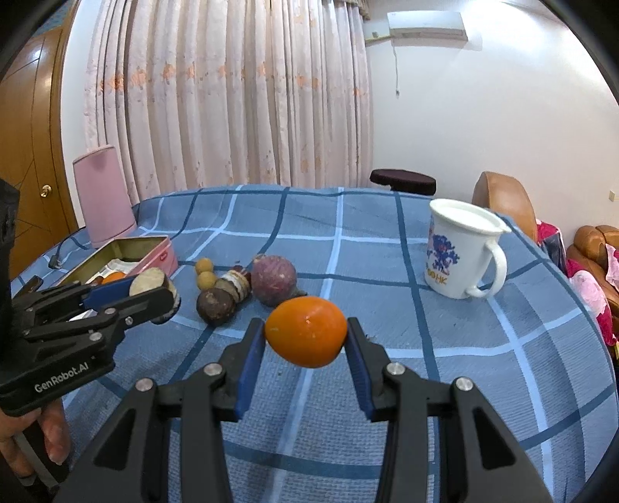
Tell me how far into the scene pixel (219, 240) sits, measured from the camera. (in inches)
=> 14.8 inches
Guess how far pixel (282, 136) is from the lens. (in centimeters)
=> 142.7 centimeters
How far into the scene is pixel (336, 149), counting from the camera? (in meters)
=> 1.971 meters
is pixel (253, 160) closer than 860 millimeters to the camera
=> no
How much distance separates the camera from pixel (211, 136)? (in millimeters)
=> 1130 millimeters
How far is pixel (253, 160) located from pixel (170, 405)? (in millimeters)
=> 1552 millimeters
